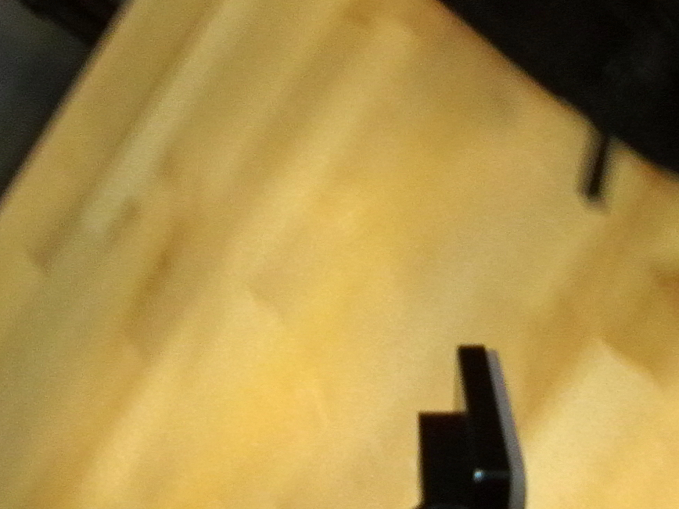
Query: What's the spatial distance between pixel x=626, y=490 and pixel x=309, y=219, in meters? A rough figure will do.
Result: 0.21 m
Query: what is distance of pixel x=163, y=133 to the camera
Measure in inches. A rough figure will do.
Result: 20 in
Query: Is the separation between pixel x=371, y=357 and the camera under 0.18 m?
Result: Nope
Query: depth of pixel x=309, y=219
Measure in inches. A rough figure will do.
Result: 17 in
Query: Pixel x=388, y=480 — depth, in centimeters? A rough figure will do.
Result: 36 cm
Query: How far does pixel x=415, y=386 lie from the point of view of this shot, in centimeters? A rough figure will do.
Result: 36 cm
